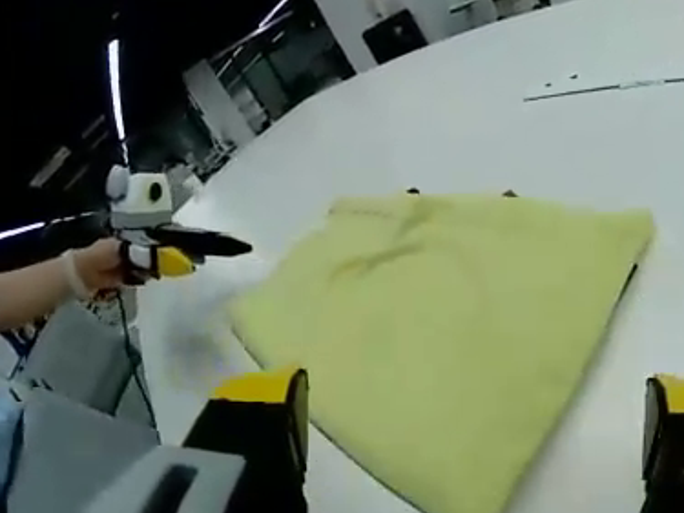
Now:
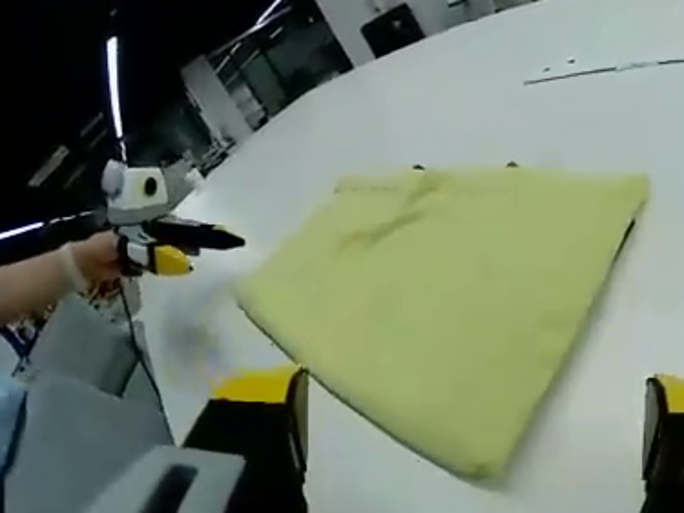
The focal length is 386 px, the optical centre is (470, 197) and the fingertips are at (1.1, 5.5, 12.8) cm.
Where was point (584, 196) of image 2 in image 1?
[584, 233]
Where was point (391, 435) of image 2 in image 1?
[380, 481]
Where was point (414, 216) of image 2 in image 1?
[407, 248]
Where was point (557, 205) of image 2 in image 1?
[556, 243]
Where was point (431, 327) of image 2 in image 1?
[422, 371]
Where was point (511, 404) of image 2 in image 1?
[503, 458]
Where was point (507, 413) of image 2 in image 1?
[499, 467]
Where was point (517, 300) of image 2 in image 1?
[512, 348]
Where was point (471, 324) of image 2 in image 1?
[464, 370]
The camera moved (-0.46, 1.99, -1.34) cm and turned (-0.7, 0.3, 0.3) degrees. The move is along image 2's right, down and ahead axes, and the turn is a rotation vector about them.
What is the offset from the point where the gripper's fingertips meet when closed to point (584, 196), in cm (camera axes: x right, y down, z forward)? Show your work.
In image 1: (584, 233)
Lens distortion: small
Without the rotation = (584, 233) rotated by (0.7, -0.3, -0.3) degrees = (582, 228)
Disparity in y = 228 - 196 = 32 px
Pixels from centre = 228 - 197 = 31 px
Depth = (focal length * move down - pixels from centre * move ahead) / disparity = (386 * 1.99 - 31 * (-1.34)) / 32 = (768.14 - (-41.54)) / 32 = 809.68 / 32 = 25.3 cm
Right of the camera ~ 7.7 cm
Down from the camera ~ -0.1 cm
Offset = (right, down, depth) - fingertips = (7.7, -0.1, 25.3) - (1.1, 5.5, 12.8) = (6.6, -5.6, 12.5) cm
If I closed now, would that point be between the fingertips? no
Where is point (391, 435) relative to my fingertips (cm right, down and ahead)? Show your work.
In image 1: (380, 481)
Lens distortion: too large to triangulate
Depth by eye ~ 17.4 cm
Right of the camera ~ -4.2 cm
Down from the camera ~ 12.6 cm
Offset = (right, down, depth) - fingertips = (-4.2, 12.6, 17.4) - (1.1, 5.5, 12.8) = (-5.3, 7.1, 4.6) cm
If I closed now, would that point be between the fingertips? no
